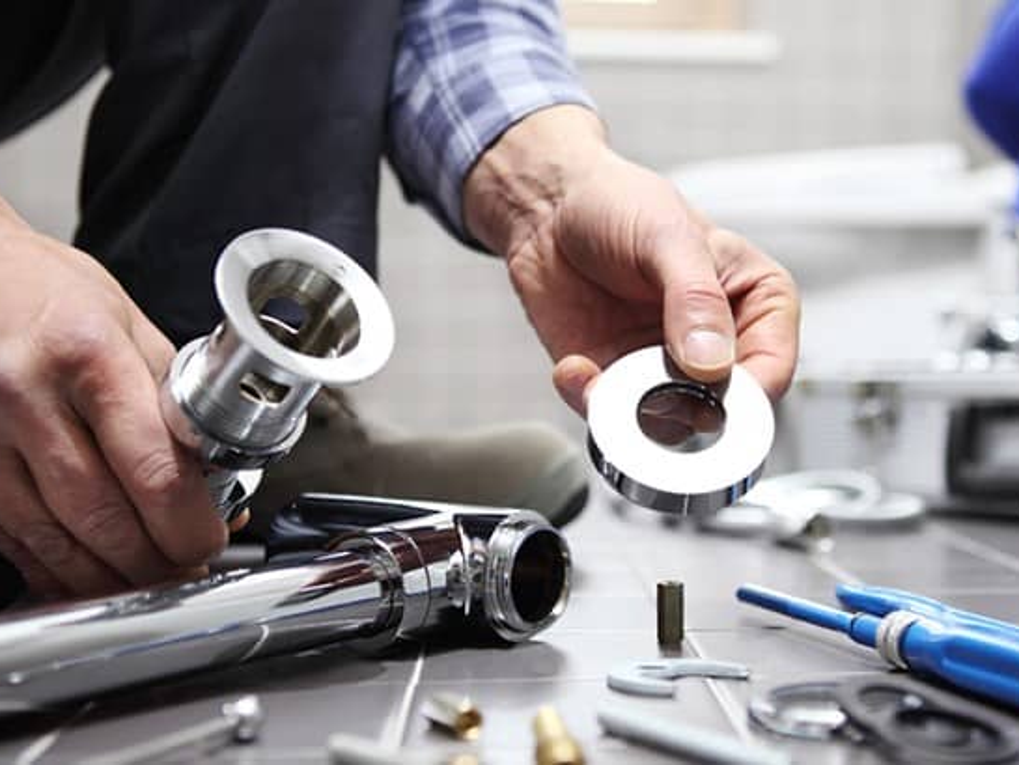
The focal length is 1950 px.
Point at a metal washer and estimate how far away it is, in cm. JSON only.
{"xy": [665, 463], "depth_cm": 64.9}
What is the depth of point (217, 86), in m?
0.823
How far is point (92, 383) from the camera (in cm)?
58.0
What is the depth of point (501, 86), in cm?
84.7
